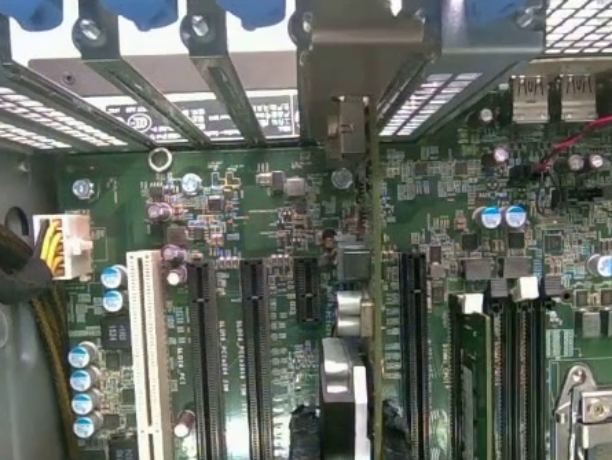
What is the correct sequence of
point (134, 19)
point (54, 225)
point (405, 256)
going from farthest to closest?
1. point (405, 256)
2. point (54, 225)
3. point (134, 19)

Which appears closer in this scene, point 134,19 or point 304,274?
point 134,19

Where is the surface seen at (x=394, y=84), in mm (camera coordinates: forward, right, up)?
(130, 21, 34)

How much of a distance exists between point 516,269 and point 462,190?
0.123 ft

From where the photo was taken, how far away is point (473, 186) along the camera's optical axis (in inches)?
8.36

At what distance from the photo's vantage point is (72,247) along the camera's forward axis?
0.633 feet

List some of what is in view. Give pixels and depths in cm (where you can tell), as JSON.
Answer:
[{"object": "gpu", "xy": [347, 397]}, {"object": "motherboard", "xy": [253, 273], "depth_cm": 21.2}]

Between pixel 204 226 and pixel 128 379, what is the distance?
67mm

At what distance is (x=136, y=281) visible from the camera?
0.661 feet

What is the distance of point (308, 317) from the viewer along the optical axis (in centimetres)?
21.0

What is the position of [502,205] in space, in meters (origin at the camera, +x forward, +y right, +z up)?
(0.212, 0.078, 0.009)

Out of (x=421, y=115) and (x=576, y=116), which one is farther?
(x=576, y=116)

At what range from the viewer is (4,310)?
0.176 metres

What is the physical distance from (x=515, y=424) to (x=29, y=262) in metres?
0.188

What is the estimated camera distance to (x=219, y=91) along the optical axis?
132 millimetres

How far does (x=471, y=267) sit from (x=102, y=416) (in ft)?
0.512

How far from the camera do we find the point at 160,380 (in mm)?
204

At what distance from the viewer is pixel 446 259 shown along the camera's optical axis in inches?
8.35
